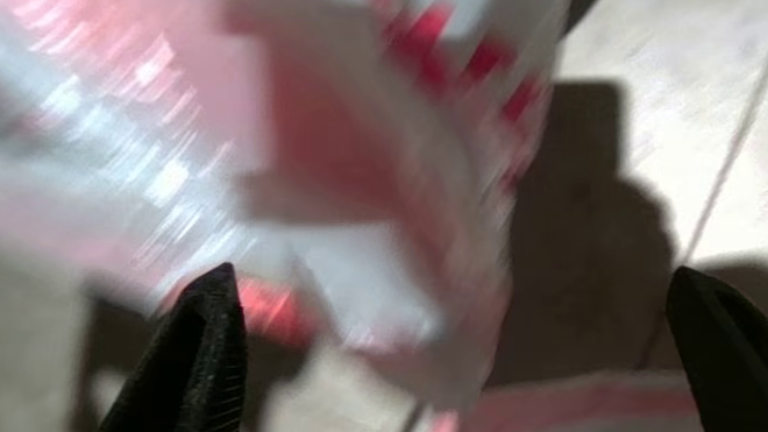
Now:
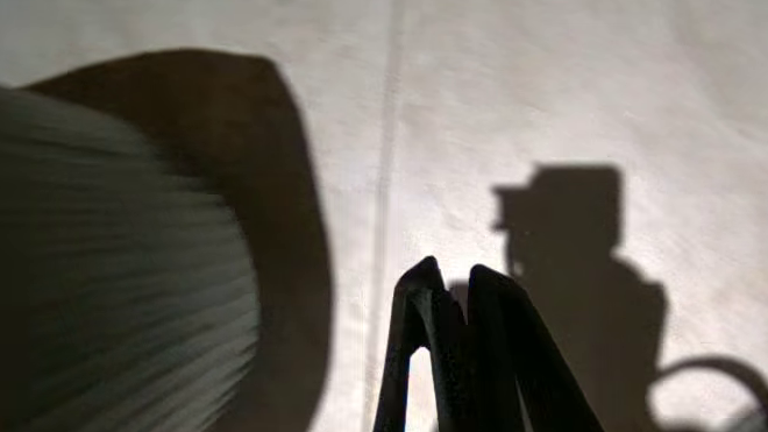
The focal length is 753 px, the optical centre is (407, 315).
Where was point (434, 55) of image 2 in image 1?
out of view
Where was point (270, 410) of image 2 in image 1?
[586, 155]
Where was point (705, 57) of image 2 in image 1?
out of view
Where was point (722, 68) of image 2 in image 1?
out of view
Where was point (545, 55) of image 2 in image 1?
out of view
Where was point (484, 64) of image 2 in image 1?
out of view
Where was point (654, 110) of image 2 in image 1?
out of view
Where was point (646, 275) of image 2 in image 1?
out of view
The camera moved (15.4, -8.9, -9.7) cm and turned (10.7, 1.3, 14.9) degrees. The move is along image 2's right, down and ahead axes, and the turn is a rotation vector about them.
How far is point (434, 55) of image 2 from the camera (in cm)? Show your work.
Match in image 1: out of view, so can't triangulate
Depth by eye ≈ 44.8 cm
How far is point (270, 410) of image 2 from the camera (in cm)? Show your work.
Match in image 1: (586, 155)
Lens distortion: small
Corrected for the turn = (586, 155) rotated by (-10.7, -1.3, -14.9) degrees = (536, 260)
Disparity in x = 536 − 270 = 266 px
Pixels from centre = 536 − 407 = 129 px
Depth = (focal length × move right − pixels from centre × move ahead) / disparity = (753 × 15.4 − 129 × (-9.7)) / 266 = (11596.2 − (-1251.3)) / 266 = 12847.5 / 266 = 48.3 cm
